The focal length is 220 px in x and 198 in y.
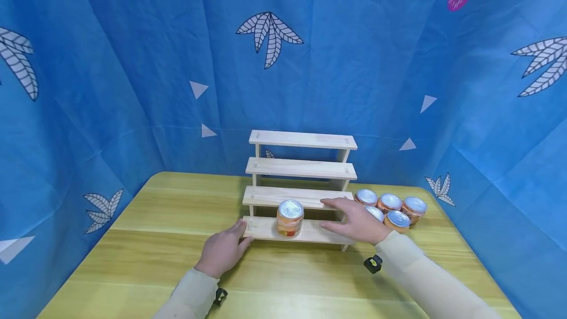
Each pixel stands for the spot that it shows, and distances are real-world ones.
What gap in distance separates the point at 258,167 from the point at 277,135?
113 mm

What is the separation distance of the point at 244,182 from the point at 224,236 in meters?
0.30

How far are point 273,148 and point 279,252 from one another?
0.34 meters

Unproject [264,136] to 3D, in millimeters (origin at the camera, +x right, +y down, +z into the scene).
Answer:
(-49, -72, 606)

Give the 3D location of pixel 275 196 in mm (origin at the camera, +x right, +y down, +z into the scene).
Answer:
(-18, 109, 574)

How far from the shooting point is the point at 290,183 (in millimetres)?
764

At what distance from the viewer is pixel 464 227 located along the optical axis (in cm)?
62.6

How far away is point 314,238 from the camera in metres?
0.55

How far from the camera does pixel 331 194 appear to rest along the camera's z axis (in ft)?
1.89

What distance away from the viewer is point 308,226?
0.58 m

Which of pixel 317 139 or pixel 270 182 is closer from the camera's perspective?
pixel 317 139

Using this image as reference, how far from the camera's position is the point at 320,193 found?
58.3 cm

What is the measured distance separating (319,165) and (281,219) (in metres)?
0.20

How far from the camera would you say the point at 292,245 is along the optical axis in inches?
22.30

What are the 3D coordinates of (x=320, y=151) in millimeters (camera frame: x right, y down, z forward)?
(128, -30, 708)

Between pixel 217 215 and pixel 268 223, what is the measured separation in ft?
0.58

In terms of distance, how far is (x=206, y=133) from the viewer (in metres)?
0.67

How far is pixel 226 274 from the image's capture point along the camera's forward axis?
509mm

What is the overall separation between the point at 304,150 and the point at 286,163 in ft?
0.44

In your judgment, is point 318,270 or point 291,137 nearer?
point 318,270

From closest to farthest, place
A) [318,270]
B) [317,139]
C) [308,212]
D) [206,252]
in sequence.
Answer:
[206,252] → [318,270] → [317,139] → [308,212]

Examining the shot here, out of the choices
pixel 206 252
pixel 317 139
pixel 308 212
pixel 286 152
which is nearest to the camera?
pixel 206 252

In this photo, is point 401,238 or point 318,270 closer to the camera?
point 401,238
